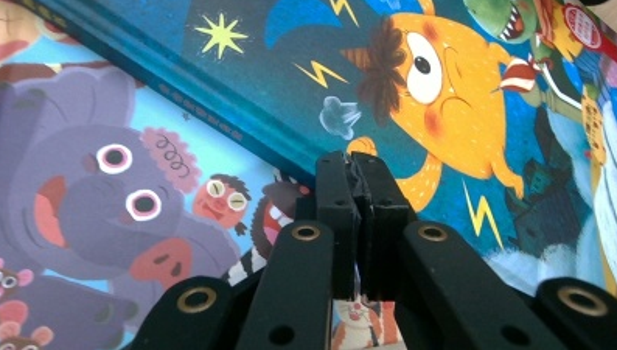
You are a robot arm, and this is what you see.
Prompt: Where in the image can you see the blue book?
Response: (x=451, y=83)

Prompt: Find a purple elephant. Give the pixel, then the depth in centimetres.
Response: (x=101, y=199), 9.1 centimetres

